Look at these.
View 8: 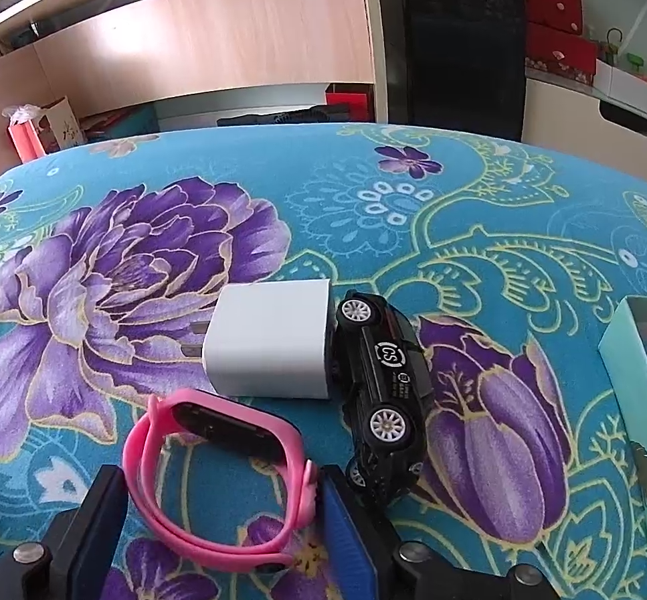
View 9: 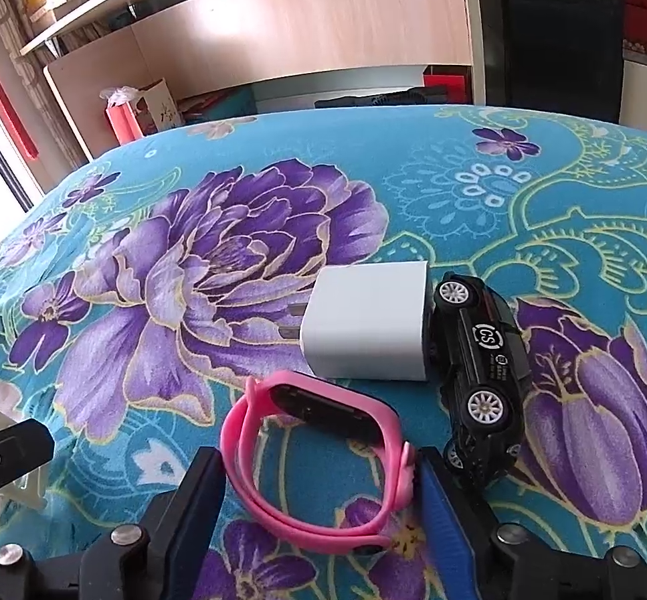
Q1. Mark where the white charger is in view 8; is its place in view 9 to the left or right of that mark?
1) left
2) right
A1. 2

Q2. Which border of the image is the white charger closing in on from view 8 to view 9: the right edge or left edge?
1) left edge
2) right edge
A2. 2

